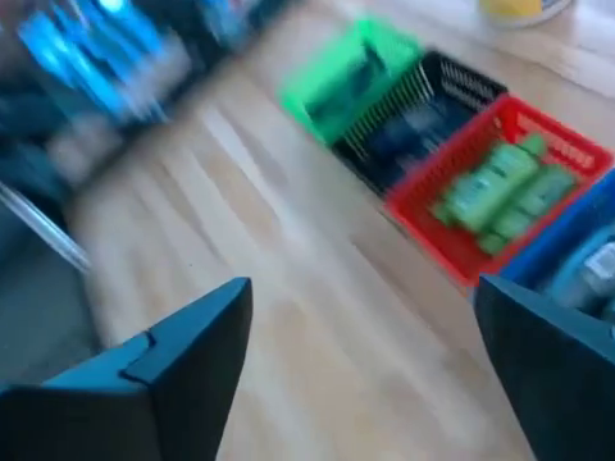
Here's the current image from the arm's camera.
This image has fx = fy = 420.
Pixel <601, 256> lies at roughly 10.4 in from the camera.
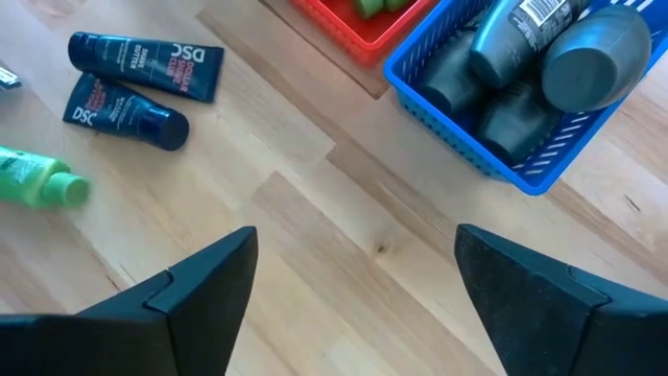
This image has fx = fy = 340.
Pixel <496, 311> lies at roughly 3.7 in from the camera.
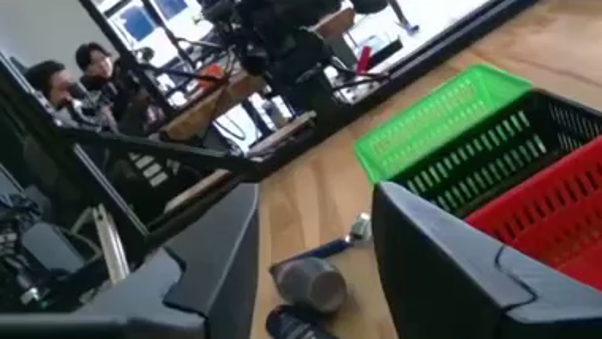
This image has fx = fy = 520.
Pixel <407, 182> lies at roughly 17.1 in from the camera.
